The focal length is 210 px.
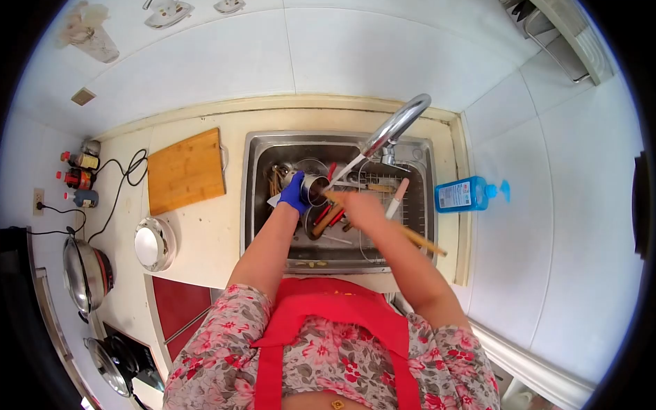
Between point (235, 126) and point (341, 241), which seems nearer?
point (235, 126)

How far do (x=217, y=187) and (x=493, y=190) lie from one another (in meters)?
0.783

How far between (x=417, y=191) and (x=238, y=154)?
23.24 inches

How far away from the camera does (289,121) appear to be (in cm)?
63.4

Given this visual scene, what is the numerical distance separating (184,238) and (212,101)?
466 millimetres

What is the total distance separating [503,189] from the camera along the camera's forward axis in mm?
387

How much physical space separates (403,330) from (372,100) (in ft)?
2.034

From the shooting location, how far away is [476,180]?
0.466 m

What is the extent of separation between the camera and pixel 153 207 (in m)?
0.572

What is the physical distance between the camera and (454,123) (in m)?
0.647

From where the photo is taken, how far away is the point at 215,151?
597 millimetres

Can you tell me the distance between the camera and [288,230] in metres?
0.448

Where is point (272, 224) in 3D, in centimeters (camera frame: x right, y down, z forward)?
(-11.5, 3.9, 43.1)

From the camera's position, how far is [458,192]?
1.719ft

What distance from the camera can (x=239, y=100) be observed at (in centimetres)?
57.8

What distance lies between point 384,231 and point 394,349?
8.80 inches

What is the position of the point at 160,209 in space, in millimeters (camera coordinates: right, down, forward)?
(-583, 15, 581)

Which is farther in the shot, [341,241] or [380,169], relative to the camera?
[341,241]

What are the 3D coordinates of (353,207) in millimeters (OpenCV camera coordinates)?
(52, 5, 430)

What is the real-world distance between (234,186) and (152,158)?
0.389 metres

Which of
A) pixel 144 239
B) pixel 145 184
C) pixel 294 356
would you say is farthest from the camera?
pixel 145 184

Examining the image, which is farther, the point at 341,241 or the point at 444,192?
the point at 341,241

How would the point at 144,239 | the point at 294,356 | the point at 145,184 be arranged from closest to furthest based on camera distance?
1. the point at 294,356
2. the point at 144,239
3. the point at 145,184
